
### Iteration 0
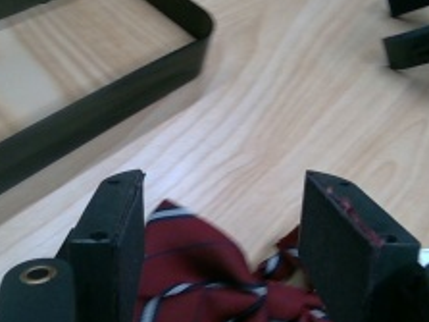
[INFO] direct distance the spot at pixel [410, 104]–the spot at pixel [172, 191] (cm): 17.2

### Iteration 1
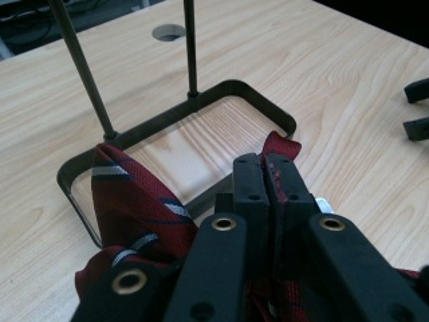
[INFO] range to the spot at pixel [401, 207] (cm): 24.8
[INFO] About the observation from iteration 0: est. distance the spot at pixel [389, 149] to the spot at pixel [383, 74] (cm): 6.8

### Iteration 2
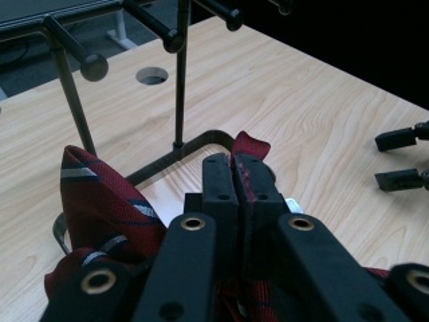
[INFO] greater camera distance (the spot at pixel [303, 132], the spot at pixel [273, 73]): spot at pixel [273, 73]
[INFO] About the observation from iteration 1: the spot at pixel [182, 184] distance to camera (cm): 25.6
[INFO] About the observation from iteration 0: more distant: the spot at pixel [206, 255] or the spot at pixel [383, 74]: spot at pixel [383, 74]
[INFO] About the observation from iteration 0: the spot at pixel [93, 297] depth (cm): 7.2
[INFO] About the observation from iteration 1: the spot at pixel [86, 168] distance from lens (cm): 26.1
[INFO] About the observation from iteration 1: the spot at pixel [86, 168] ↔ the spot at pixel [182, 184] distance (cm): 8.6
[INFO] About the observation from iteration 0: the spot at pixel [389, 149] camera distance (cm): 25.0
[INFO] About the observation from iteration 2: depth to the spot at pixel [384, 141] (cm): 36.5
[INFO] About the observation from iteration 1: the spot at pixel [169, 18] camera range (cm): 45.2
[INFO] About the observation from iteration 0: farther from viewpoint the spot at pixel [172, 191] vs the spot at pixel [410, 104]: spot at pixel [410, 104]
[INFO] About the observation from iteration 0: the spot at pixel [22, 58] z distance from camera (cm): 22.2
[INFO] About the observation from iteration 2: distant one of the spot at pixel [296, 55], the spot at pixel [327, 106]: spot at pixel [296, 55]
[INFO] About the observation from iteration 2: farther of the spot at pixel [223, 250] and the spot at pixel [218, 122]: spot at pixel [218, 122]
